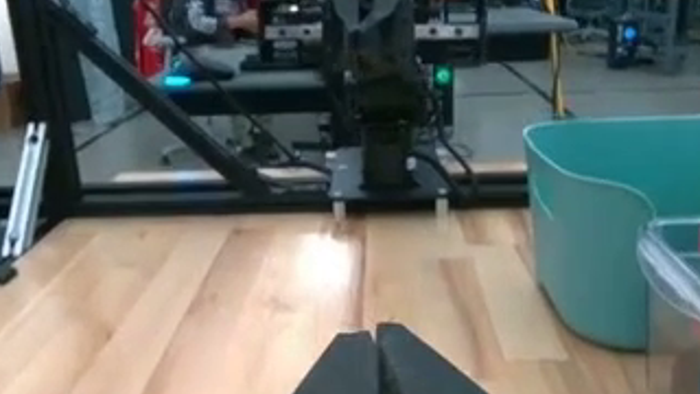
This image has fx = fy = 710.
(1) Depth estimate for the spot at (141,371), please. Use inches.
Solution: roughly 18.1 in
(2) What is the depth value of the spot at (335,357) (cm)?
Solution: roughly 9.0 cm
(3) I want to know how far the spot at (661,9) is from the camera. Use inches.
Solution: roughly 221.8 in
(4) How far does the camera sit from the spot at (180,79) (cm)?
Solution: roughly 130.0 cm
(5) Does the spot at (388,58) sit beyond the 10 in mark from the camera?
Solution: yes
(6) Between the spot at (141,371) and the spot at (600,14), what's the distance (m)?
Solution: roughly 5.722 m
